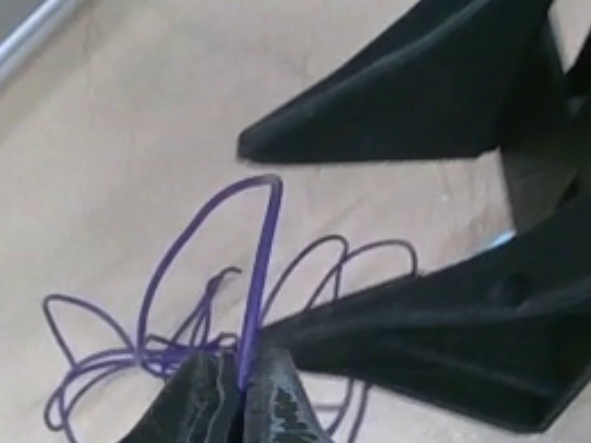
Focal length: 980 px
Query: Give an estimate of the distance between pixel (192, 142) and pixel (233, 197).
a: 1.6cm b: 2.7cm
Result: b
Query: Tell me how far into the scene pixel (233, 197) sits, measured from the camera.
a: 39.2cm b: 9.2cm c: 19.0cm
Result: a
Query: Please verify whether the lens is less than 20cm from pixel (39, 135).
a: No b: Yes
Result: a
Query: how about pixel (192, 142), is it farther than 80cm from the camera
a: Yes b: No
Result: b
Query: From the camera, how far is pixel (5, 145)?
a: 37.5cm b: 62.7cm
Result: a
